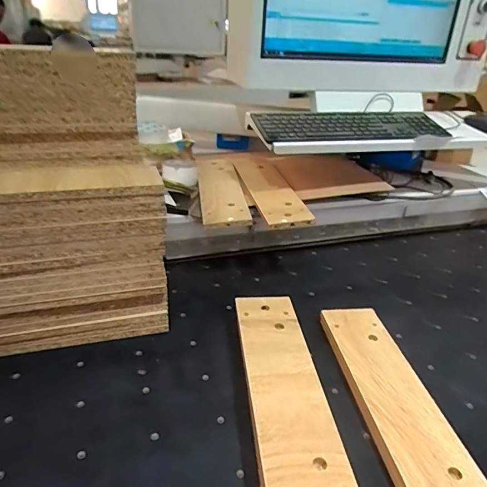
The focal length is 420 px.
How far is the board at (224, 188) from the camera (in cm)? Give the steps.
Endpoints: (225, 159), (225, 225)
True span ≈ 14.4 cm
Span in the image = 225 - 159 = 66 px
Distance from the camera = focal length × true span / span in the image = 420 × 14.4 / 66 = 91.6 cm
